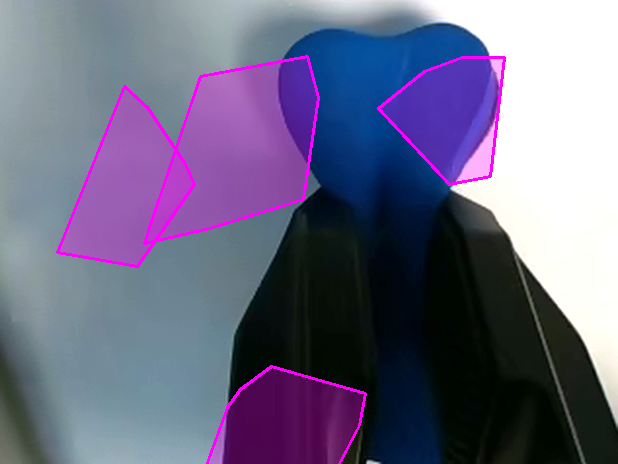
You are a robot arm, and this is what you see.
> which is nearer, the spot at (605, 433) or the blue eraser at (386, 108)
spot at (605, 433)
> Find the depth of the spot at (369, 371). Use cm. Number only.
8.7
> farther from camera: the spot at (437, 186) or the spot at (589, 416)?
spot at (437, 186)
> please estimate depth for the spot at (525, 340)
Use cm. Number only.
9.3
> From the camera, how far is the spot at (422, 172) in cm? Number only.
12.5
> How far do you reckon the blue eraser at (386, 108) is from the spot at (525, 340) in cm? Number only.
5.0
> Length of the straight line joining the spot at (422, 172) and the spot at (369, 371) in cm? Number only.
4.8
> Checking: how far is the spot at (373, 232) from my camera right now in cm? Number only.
12.4
